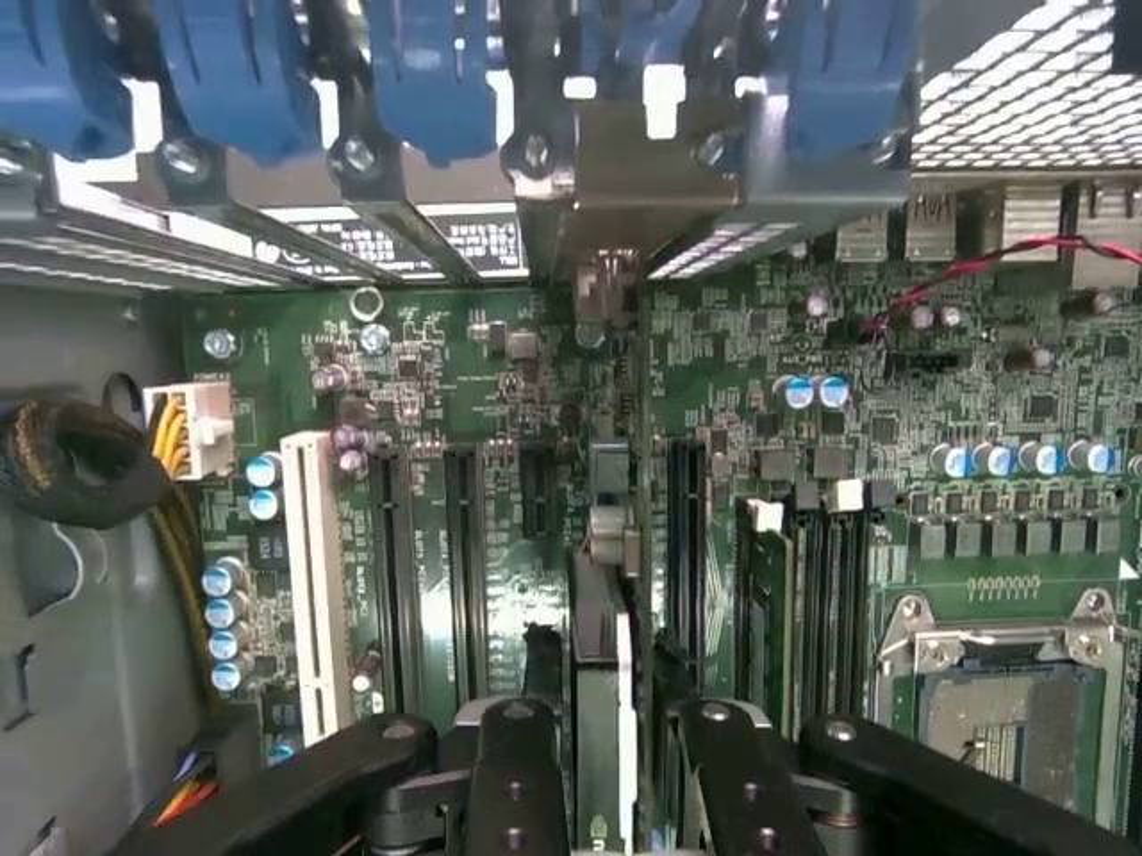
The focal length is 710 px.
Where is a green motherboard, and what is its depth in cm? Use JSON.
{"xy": [448, 375], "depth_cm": 19.3}
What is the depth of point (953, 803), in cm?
8.1
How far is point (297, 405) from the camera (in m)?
0.19
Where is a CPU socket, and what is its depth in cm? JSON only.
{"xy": [998, 696], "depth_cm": 20.7}
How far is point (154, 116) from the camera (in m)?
0.08
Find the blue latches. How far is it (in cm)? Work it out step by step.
Location: (429, 70)
Opposite edges: (375, 86), (484, 75)
Size in pixels = sqrt((484 - 375)^2 + (86 - 75)^2) = 110 px
True size: about 1.1 cm
Depth = focal length * true size / size in pixels = 710 * 1.1 / 110 = 7.1 cm
